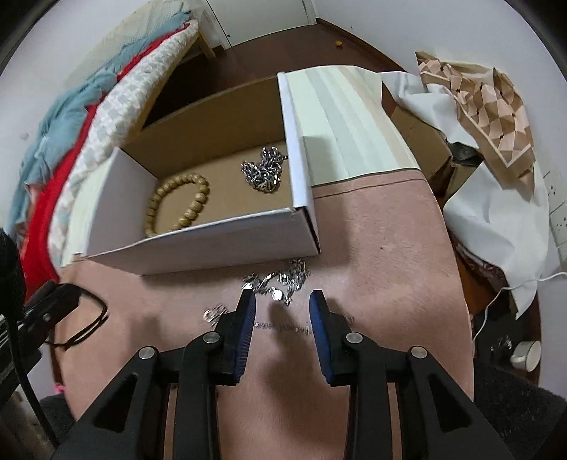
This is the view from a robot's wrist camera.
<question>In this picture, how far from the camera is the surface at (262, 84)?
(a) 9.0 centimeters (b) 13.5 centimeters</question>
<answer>b</answer>
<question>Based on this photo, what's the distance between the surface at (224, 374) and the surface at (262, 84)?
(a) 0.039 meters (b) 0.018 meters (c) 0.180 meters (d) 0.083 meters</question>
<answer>c</answer>
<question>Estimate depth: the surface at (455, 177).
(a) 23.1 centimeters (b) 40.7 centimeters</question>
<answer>b</answer>
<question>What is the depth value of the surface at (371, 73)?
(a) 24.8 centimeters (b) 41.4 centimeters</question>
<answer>a</answer>
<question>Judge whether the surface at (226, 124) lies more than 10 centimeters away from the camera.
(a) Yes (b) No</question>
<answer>a</answer>
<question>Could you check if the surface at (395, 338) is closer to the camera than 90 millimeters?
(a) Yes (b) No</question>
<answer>b</answer>
